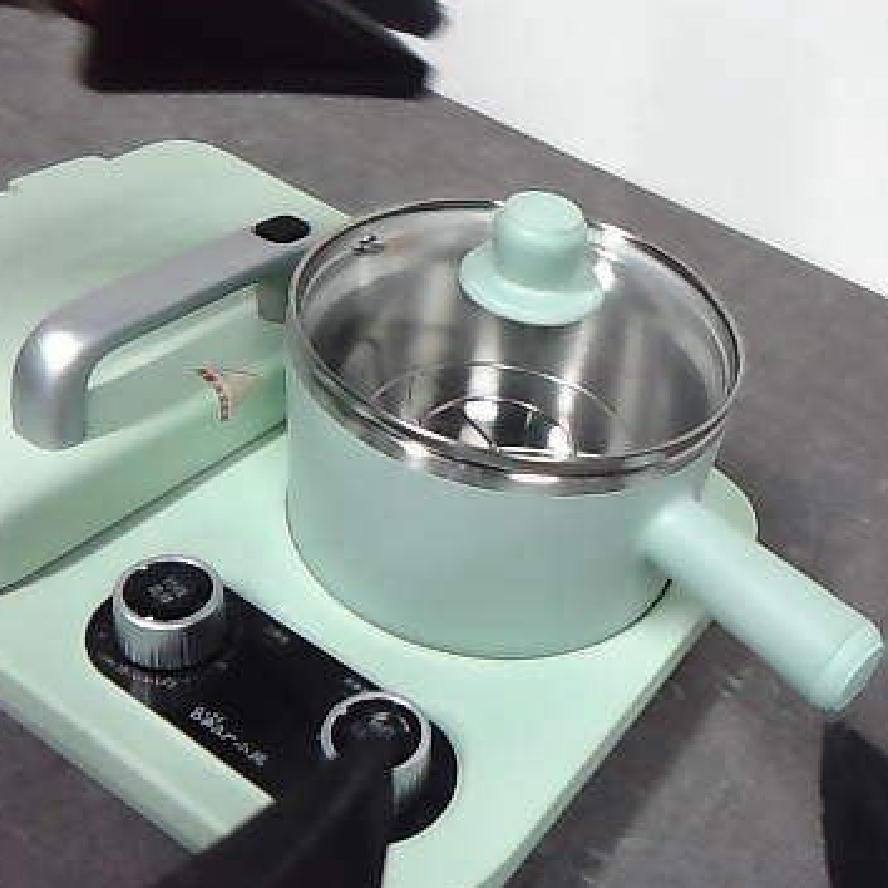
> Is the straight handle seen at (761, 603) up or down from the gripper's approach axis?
down
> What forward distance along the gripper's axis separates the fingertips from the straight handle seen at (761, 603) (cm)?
21.4cm
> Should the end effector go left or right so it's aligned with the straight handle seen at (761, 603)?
right
